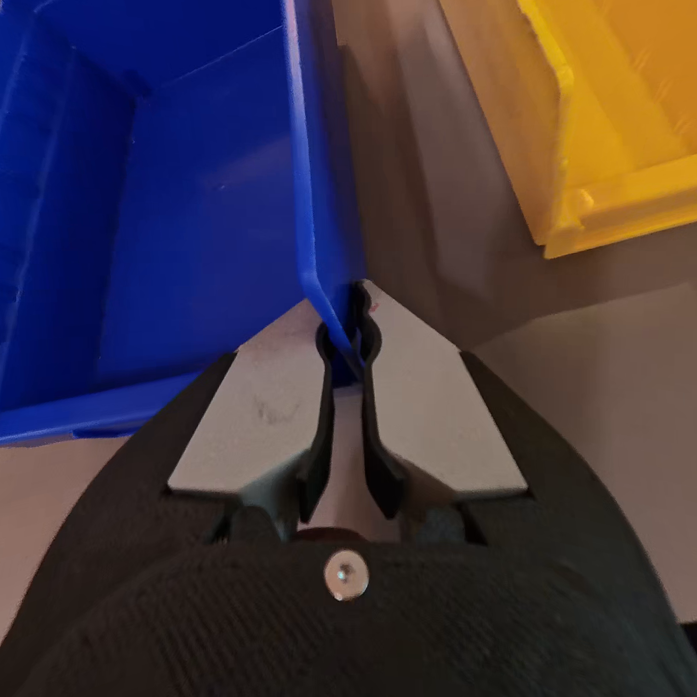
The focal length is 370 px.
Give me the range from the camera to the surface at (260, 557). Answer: 54 millimeters
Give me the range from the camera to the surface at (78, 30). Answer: 238 millimeters
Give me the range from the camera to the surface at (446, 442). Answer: 74 millimeters
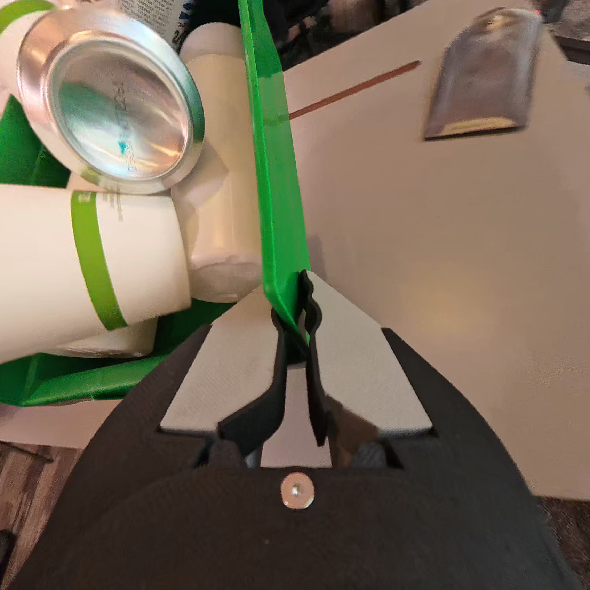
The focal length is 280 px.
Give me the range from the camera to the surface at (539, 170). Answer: 312 millimeters
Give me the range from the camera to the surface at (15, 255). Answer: 121 millimeters
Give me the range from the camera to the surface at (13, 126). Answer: 201 millimeters
